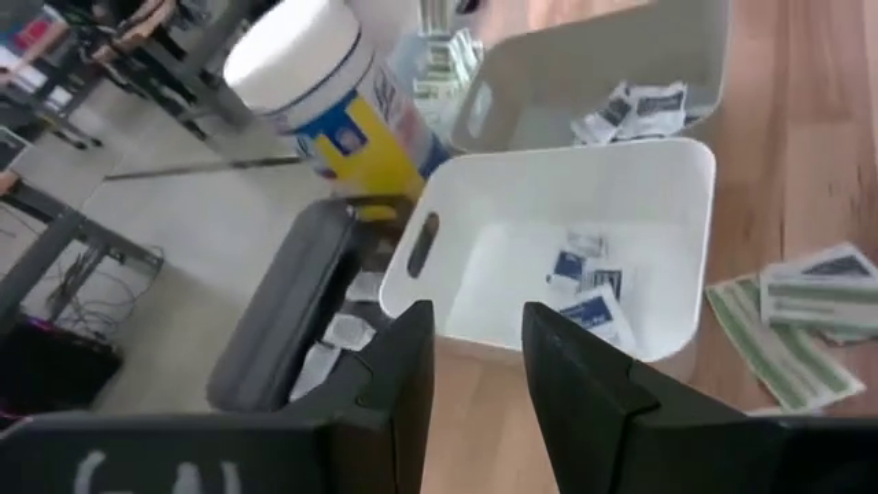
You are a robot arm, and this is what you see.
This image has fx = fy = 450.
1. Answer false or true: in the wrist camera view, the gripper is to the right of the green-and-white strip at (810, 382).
false
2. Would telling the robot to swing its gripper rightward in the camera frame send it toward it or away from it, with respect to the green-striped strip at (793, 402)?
toward it
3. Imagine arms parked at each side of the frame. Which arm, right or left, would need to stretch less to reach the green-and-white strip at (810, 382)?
right
